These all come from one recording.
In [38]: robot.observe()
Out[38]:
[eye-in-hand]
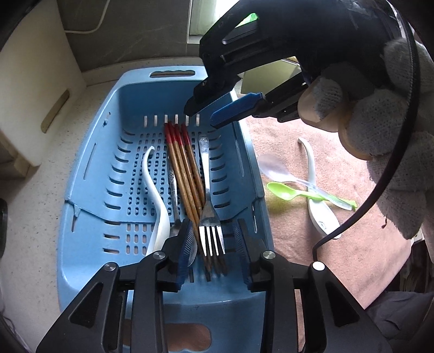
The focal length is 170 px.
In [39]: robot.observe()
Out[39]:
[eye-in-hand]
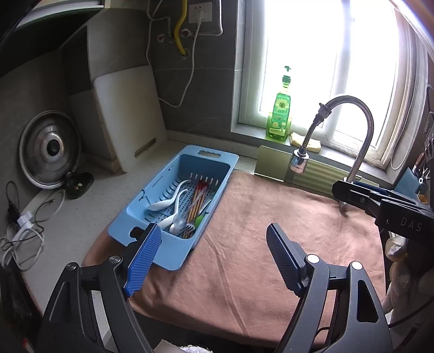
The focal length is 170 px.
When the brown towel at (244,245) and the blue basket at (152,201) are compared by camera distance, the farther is the blue basket.
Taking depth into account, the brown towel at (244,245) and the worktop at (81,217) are 0.478 m apart.
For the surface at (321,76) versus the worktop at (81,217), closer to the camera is the worktop at (81,217).
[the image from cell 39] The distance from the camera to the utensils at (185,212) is 0.419 m.
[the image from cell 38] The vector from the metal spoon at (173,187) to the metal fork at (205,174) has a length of 0.044 m.
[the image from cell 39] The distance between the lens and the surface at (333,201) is 0.426 m.
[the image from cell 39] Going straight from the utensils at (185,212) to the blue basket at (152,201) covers 0.092 m.
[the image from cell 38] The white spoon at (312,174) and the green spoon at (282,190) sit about 0.060 m from each other.
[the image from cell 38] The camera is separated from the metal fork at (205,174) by 0.212 m.
